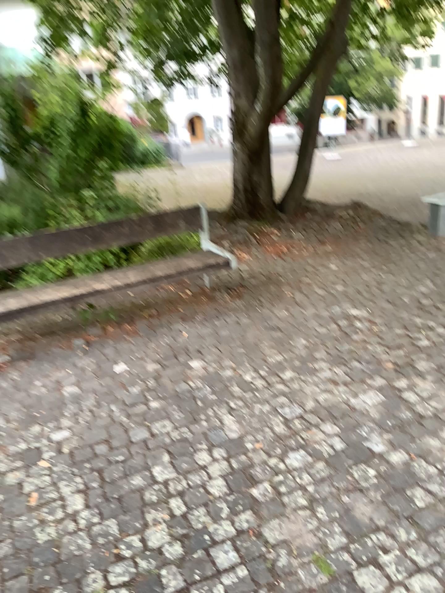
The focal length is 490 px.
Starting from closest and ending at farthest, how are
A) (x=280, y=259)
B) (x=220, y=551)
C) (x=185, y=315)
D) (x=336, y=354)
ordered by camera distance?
1. (x=220, y=551)
2. (x=336, y=354)
3. (x=185, y=315)
4. (x=280, y=259)

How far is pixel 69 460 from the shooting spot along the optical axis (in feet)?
7.40

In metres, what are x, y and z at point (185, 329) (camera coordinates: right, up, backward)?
(-0.27, -0.25, -3.55)

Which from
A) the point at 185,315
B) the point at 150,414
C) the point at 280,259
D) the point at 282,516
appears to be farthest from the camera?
the point at 280,259

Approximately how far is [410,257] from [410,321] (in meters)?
1.57

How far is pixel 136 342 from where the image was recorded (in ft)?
11.1

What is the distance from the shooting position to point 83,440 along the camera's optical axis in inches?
94.2

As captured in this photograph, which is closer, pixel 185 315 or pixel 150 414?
pixel 150 414

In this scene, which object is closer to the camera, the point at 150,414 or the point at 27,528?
the point at 27,528

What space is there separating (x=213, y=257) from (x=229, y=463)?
2.05 metres

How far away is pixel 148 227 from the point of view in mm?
3994

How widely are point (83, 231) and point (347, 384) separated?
2.31m

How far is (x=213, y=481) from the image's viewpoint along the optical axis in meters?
2.06

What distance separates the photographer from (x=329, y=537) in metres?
1.75

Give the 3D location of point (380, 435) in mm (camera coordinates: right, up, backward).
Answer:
(716, -643, -2254)

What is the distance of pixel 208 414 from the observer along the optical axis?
251 centimetres

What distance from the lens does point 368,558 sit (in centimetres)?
166

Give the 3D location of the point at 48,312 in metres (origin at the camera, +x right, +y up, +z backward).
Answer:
(-1.41, -0.14, -3.98)

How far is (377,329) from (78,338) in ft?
6.82

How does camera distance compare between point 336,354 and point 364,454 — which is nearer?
point 364,454

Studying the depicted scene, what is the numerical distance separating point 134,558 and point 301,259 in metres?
3.62

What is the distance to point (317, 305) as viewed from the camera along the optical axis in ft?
12.4

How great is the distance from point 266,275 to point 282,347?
1.45 m
